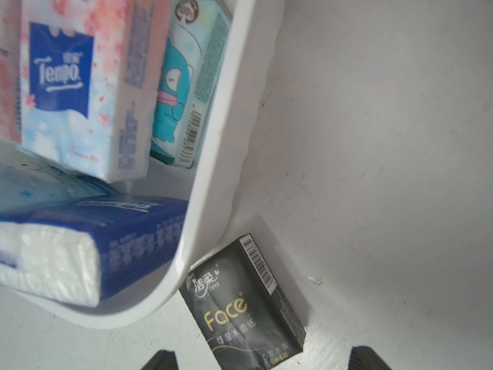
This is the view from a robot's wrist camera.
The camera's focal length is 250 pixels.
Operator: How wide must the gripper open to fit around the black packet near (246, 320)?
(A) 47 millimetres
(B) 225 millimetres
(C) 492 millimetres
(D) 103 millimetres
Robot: A
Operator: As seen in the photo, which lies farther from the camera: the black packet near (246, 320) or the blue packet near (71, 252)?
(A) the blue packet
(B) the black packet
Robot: B
